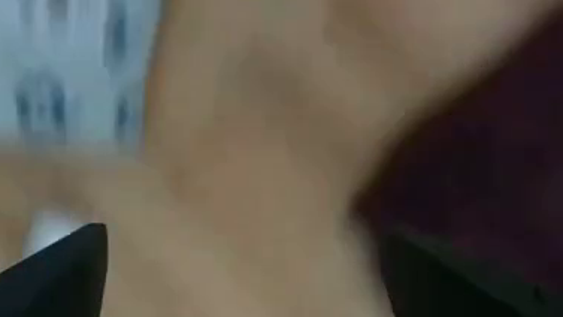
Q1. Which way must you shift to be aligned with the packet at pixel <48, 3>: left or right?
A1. Left.

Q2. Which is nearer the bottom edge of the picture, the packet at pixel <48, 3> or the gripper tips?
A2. The gripper tips.

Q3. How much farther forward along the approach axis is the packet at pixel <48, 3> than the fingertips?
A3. ~143 mm.

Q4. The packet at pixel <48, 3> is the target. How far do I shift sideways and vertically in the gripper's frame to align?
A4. 88 mm left and 49 mm up.

